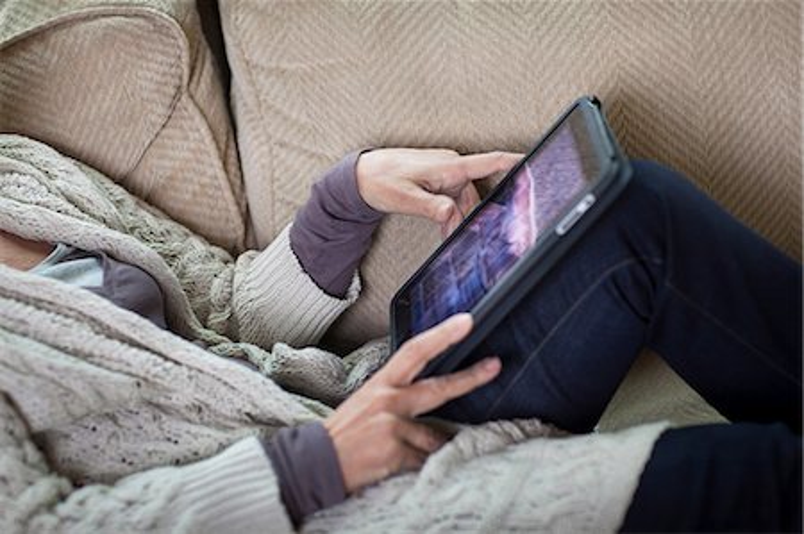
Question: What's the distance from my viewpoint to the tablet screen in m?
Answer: 1.14 metres

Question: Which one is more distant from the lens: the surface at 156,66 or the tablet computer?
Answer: the surface at 156,66

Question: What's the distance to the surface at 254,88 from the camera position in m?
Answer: 1.36 metres

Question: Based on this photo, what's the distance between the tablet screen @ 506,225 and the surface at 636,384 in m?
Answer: 0.21 metres

